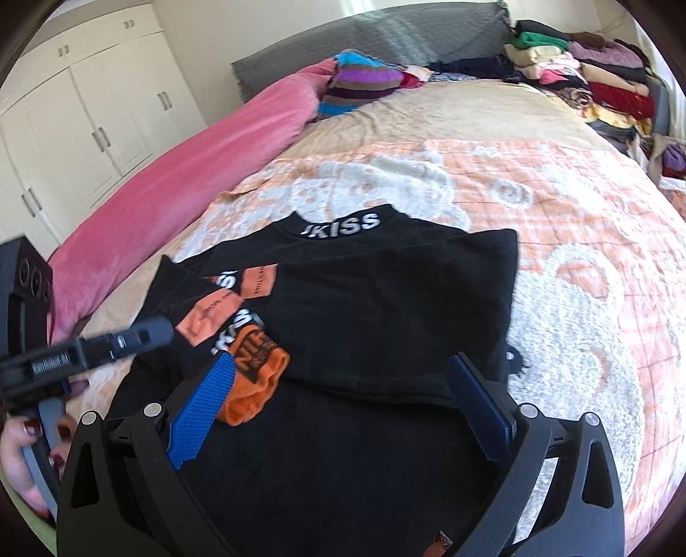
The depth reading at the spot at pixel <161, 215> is 511 mm.
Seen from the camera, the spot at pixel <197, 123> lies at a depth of 2096 mm.
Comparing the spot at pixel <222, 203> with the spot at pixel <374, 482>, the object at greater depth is the spot at pixel <222, 203>.
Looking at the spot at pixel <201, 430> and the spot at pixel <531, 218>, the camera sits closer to the spot at pixel <201, 430>.
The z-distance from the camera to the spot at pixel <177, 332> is 227 mm.
